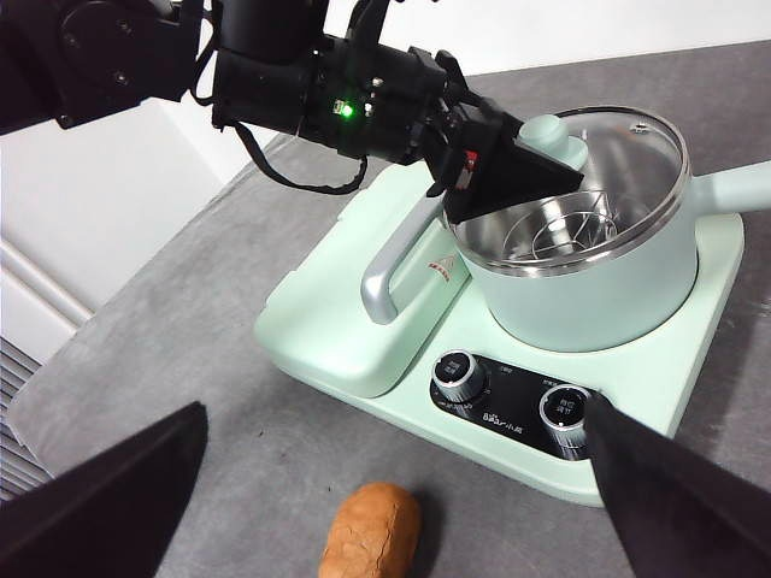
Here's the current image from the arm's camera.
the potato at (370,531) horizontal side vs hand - Left
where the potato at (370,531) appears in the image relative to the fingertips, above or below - Below
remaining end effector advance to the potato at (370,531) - 17.5 cm
